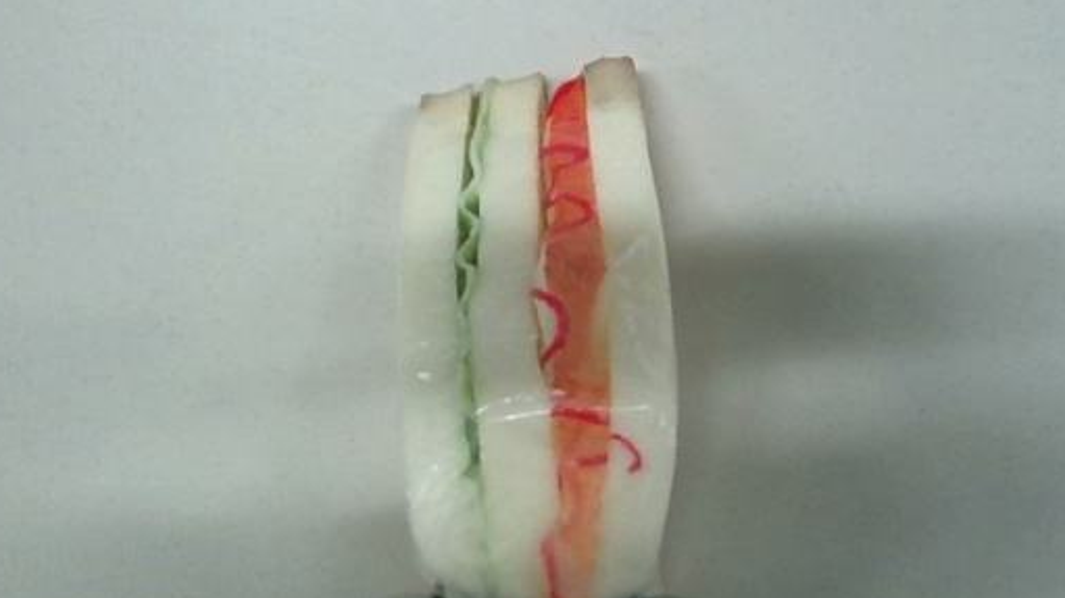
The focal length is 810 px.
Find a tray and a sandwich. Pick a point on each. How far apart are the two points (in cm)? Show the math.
Tray: pixel (980, 42), depth: about 17.8 cm
Sandwich: pixel (532, 396), depth: about 13.2 cm
Gap across the image: about 11.9 cm
Depth gap = 17.8 - 13.2 = 4.6 cm
Distance = sqrt(gap across the image^2 + depth gap^2) = sqrt(11.9^2 + 4.6^2) = 12.8 cm
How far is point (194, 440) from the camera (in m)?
0.201
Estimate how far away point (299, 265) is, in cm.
19.1
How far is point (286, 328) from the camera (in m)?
0.194
